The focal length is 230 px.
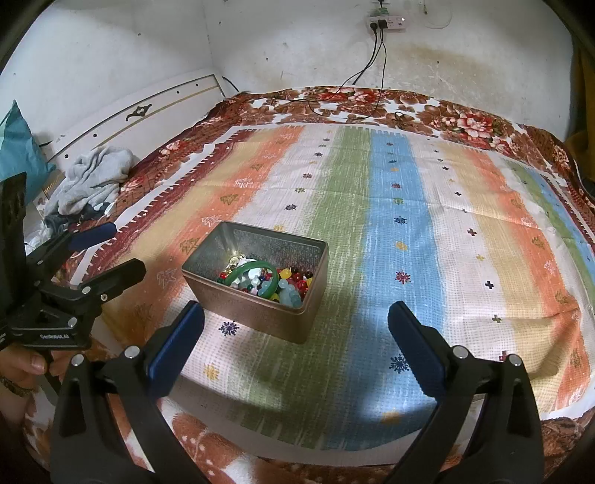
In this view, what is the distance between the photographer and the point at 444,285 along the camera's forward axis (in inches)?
10.11

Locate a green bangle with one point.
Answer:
(257, 272)

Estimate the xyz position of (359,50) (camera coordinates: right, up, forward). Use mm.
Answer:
(299, 923, 794)

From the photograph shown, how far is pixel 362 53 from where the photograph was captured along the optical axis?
0.80 m

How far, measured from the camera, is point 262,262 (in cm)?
29.7

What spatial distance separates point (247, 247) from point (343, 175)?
285 mm

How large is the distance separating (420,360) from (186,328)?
9.8cm

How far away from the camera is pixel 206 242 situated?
0.26 metres

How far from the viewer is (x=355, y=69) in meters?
0.87

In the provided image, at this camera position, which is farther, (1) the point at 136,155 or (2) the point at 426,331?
(1) the point at 136,155

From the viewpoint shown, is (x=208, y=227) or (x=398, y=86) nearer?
(x=208, y=227)

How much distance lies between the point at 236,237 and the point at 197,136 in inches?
28.73

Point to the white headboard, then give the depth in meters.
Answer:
[149,112], 0.753 meters

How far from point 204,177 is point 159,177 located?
180mm

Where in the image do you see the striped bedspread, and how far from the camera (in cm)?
(428, 231), 33.3 cm

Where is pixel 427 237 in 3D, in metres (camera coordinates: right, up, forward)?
(0.209, 0.006, 0.326)

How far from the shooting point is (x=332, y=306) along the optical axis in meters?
0.26

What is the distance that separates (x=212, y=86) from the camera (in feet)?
3.42

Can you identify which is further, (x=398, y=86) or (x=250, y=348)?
(x=398, y=86)

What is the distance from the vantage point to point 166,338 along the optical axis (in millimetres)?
72
